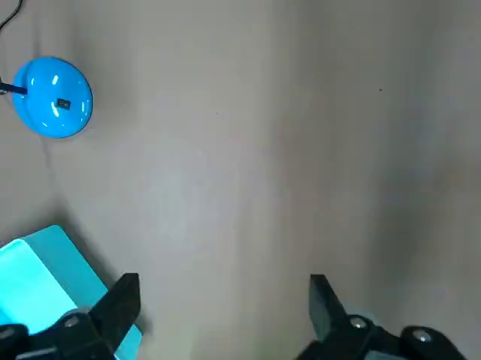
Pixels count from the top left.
Question: Left of the end effector or right of it, where's the screw at (x=419, y=334)?
Answer: Going by the photo, right.

